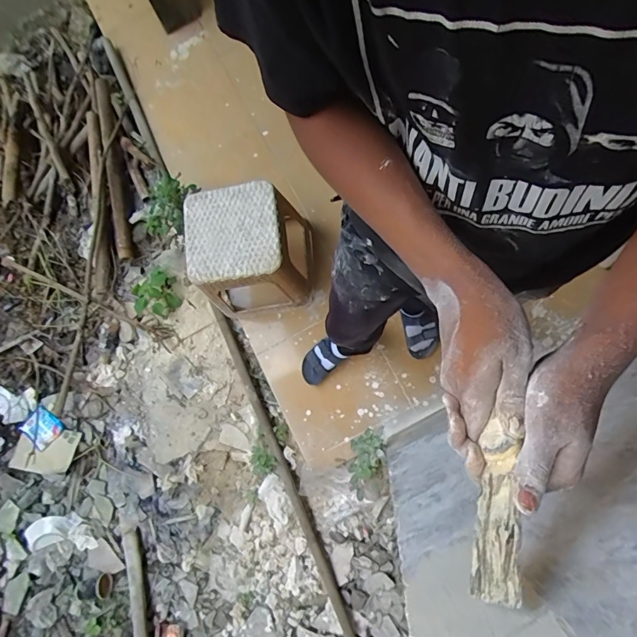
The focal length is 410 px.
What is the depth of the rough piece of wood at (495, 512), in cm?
27.1
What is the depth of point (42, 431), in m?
1.456
